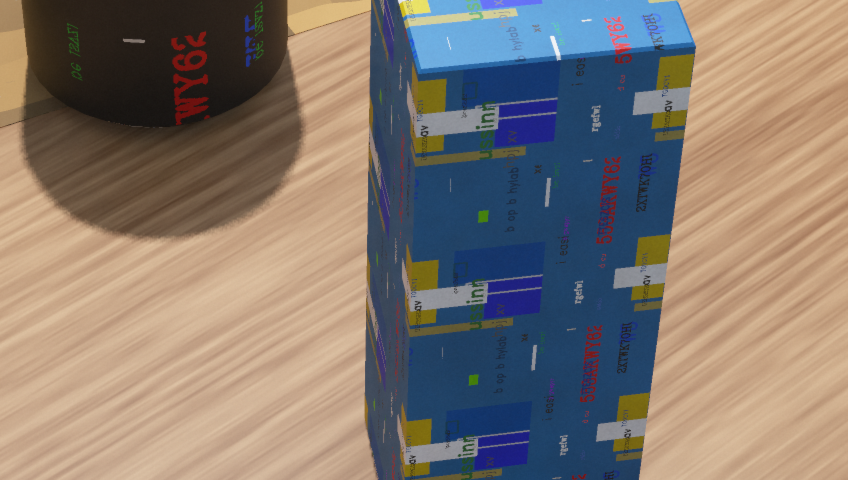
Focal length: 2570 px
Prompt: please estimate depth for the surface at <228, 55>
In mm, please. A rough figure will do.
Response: Around 849 mm.

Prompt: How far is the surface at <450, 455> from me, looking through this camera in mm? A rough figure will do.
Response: Around 695 mm.

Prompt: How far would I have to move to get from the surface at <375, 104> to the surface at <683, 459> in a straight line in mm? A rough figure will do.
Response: Around 164 mm.

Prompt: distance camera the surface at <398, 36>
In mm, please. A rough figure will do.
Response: Around 622 mm.

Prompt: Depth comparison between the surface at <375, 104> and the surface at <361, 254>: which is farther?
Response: The surface at <361, 254>.

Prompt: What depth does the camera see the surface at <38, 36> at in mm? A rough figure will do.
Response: Around 856 mm.

